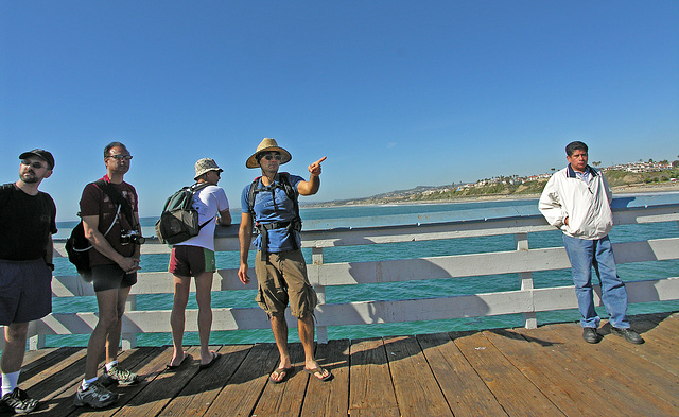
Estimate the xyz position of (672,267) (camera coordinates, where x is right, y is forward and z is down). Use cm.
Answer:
(1157, 1190, 207)

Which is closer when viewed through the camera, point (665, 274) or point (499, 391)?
point (499, 391)

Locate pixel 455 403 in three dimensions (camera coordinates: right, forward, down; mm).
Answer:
(728, 2143, 1223)

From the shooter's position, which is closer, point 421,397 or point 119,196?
point 421,397

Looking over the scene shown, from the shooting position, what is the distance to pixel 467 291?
35.8ft

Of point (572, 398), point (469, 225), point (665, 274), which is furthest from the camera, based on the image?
point (665, 274)

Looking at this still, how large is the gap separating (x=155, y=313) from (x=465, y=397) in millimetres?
2819

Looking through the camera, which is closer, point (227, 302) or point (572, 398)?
point (572, 398)

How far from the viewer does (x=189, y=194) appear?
282 cm

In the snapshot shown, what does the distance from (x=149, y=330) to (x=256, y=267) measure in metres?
1.47

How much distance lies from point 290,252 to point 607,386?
2.33 metres

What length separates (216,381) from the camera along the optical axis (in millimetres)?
2629

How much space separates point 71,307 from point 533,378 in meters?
14.9

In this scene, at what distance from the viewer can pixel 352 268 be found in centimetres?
314

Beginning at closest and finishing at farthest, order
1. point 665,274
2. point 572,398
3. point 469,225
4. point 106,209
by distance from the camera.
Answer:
point 572,398, point 106,209, point 469,225, point 665,274

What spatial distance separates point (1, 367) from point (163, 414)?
1284 mm

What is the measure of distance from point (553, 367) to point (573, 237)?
1221 mm

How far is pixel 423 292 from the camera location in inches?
438

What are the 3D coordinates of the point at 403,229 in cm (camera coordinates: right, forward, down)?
(57, 306, 19)

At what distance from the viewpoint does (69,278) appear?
135 inches

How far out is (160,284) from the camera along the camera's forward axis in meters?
3.29

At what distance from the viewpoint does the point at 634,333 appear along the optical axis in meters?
2.90

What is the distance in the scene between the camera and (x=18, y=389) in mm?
2406
